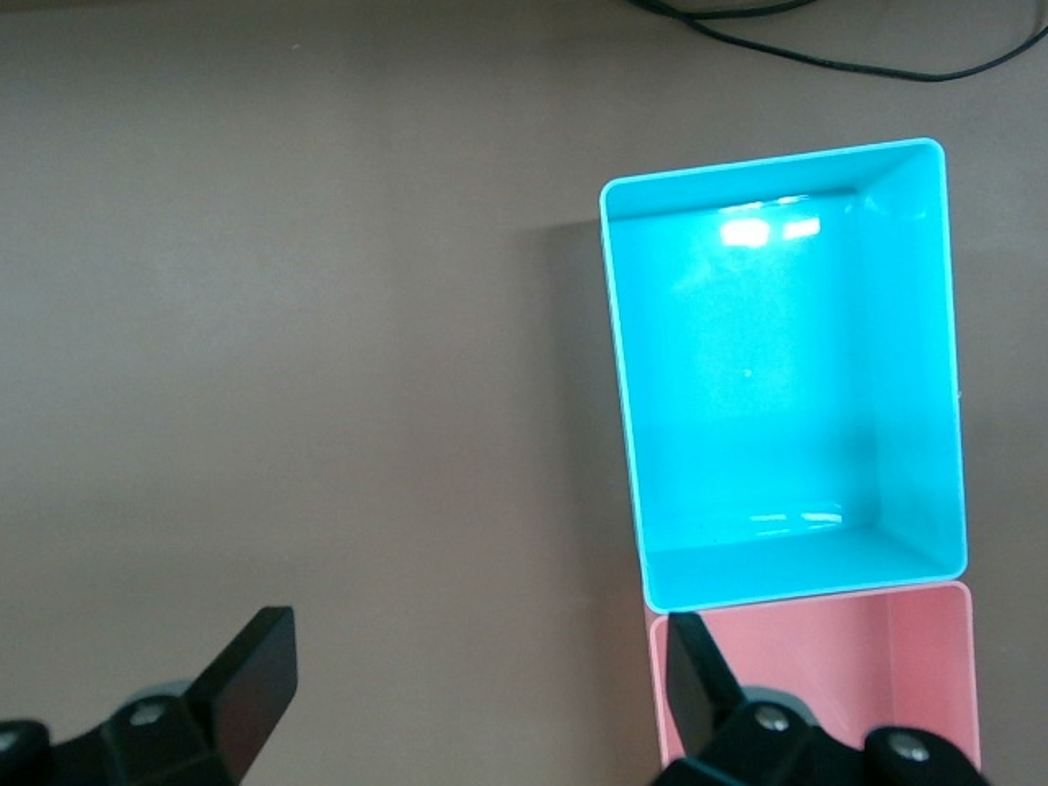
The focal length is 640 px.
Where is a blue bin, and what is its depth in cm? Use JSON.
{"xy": [780, 293], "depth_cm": 54.2}
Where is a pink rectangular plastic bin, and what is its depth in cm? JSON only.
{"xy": [871, 659], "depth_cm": 56.2}
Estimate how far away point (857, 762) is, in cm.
10.0
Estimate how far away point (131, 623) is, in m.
0.58
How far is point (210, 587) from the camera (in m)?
0.58
